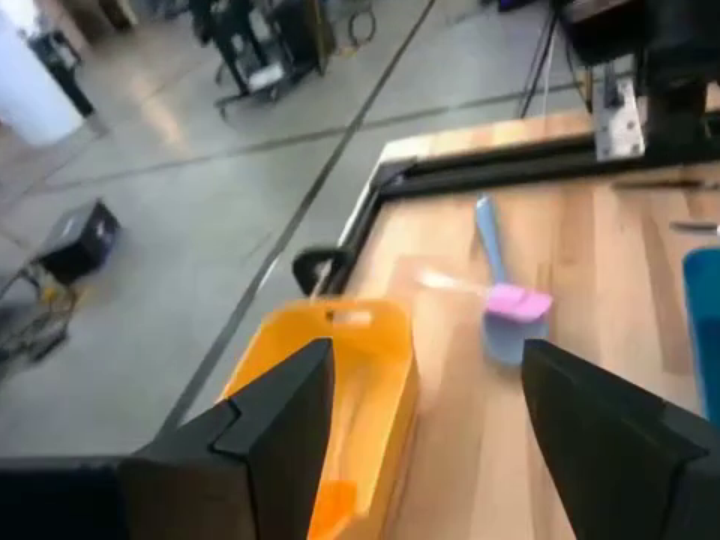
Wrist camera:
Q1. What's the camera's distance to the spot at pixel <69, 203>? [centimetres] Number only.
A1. 389.6

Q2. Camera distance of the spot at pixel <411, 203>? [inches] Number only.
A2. 25.7

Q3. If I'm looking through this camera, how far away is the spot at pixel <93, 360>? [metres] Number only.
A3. 2.212

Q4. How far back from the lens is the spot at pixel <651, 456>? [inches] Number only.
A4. 2.4

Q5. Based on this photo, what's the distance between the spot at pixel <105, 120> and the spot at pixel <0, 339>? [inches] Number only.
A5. 133.1

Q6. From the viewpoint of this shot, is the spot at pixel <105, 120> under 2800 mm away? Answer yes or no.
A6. No.

